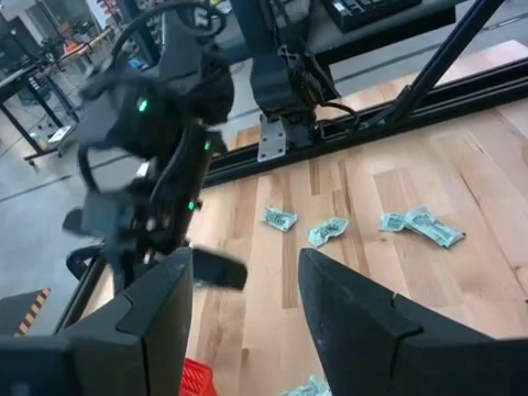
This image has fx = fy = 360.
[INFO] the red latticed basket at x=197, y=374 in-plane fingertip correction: 26 mm left, then 208 mm down.
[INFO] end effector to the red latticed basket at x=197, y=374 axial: 158 mm.
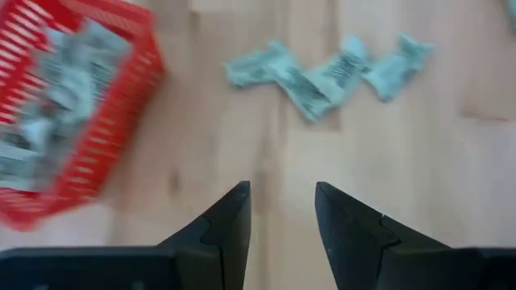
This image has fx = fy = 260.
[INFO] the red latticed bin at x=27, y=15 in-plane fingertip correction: 184 mm left, then 82 mm up.
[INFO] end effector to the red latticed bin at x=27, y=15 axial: 118 mm.
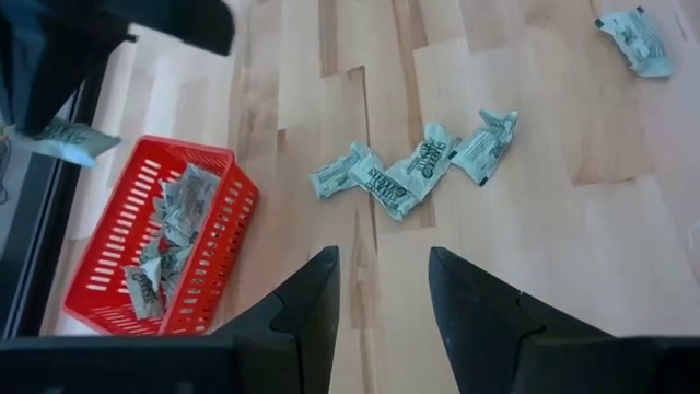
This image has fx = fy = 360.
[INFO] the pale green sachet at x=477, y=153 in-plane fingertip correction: 74 mm right, then 3 mm up.
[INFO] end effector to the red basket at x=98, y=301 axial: 143 mm.
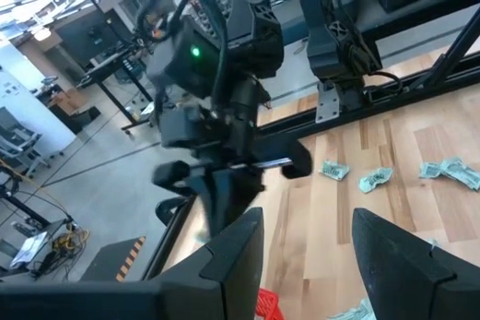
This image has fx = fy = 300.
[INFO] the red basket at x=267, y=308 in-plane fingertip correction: 27 mm left, then 205 mm down.
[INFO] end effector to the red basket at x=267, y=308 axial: 163 mm.
